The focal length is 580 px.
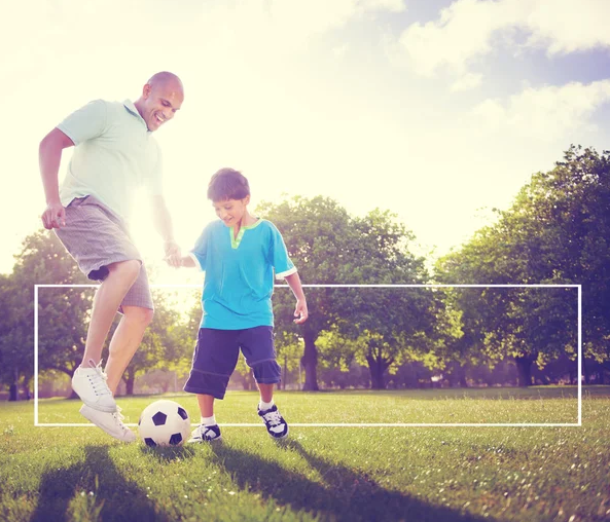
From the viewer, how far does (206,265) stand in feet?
17.1

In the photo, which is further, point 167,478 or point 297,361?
point 297,361

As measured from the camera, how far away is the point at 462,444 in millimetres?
4468

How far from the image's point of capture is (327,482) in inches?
123

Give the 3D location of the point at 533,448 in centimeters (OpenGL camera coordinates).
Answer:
(169, -139, -431)

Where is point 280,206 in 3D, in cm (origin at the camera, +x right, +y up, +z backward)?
(-124, 276, -2917)

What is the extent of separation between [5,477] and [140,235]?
123 inches

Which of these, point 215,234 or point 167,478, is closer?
point 167,478

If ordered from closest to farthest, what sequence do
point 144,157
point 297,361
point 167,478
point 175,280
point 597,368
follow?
point 167,478, point 144,157, point 175,280, point 297,361, point 597,368

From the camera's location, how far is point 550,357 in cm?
2202

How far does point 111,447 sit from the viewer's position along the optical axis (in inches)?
180

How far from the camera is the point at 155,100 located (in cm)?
478

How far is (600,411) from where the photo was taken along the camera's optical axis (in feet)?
28.1

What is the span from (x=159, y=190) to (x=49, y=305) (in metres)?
22.8

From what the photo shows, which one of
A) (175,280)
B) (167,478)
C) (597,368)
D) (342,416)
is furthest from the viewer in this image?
(597,368)

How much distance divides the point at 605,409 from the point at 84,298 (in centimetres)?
2242

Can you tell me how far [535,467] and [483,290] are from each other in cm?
2055

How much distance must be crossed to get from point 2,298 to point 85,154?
26830mm

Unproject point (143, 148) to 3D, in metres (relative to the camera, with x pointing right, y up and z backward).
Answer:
(-1.34, 0.94, -4.84)

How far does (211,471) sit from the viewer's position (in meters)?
3.39

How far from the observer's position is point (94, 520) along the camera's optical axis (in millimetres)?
2497

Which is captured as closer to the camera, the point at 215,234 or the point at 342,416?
the point at 215,234

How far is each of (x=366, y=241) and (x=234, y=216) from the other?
2324cm
